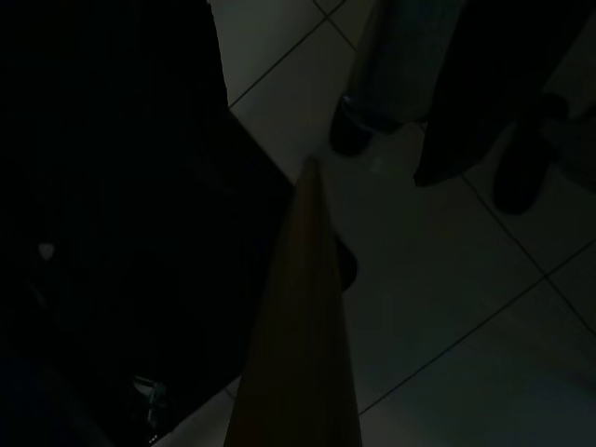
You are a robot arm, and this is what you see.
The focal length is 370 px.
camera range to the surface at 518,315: 0.646 m.
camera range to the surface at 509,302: 0.645 m.
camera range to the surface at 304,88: 0.631 m.
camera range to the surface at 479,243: 0.638 m.
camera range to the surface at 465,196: 0.631 m.
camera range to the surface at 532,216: 0.622 m.
